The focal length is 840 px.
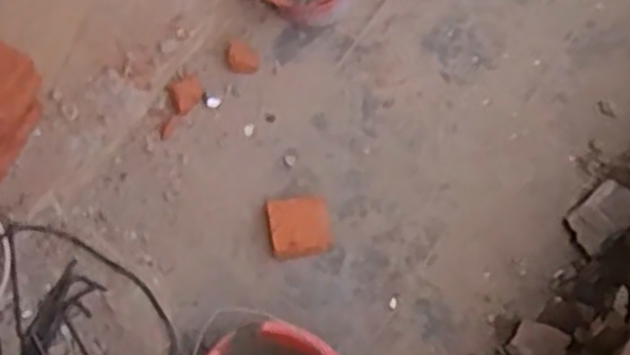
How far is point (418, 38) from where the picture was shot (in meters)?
1.668

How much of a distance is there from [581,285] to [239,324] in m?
0.585

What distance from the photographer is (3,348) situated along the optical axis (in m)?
1.399

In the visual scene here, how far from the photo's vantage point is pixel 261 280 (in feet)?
4.788

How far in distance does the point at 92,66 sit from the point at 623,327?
104.2cm

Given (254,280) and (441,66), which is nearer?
(254,280)

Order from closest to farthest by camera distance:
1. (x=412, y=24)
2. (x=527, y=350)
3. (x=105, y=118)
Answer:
(x=527, y=350) → (x=105, y=118) → (x=412, y=24)

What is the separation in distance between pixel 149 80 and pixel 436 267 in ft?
2.098

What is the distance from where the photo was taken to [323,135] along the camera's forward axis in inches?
62.32

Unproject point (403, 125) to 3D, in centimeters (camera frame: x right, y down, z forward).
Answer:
(16.7, -9.8, 159.5)

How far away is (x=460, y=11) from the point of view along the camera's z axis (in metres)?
1.695

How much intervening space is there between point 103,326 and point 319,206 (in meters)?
0.427

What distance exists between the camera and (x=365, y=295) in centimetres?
146.8

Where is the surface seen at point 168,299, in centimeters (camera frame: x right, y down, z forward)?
(-25.4, 21.1, 144.6)

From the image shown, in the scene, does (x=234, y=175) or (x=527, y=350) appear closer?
(x=527, y=350)

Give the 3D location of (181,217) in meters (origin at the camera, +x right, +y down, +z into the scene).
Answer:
(-0.246, 0.074, 1.538)

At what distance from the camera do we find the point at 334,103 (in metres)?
1.605

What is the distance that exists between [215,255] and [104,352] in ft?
0.833

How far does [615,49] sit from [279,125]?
65.2 centimetres

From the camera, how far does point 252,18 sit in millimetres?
1699

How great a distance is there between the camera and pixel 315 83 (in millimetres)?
1623

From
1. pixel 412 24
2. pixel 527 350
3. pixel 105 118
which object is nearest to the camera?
pixel 527 350
